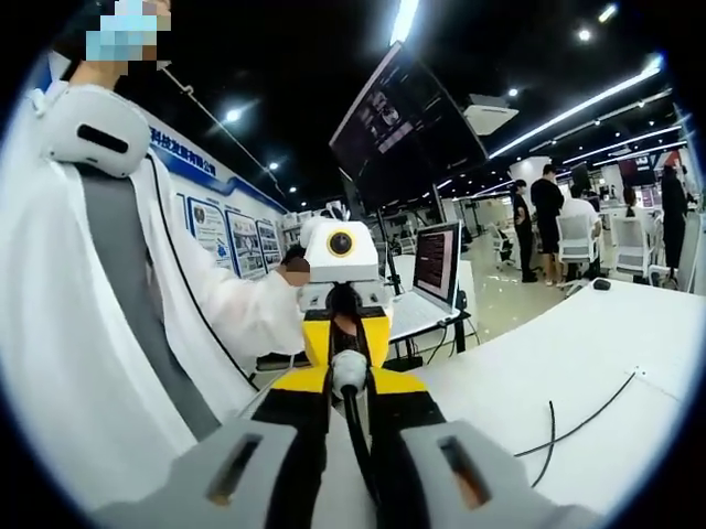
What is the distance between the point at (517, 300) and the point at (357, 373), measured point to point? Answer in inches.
Straight line: 120.4 inches.
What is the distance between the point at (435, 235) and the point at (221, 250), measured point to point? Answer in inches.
Straight line: 84.9 inches.
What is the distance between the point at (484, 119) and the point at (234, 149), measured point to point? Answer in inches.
Straight line: 134.1 inches.
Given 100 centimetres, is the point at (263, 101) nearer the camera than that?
nope
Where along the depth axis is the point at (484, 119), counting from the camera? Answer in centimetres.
The point at (484, 119) sits about 234.9 centimetres away.
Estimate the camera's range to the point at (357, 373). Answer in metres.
The point at (357, 373) sits about 0.116 metres away.
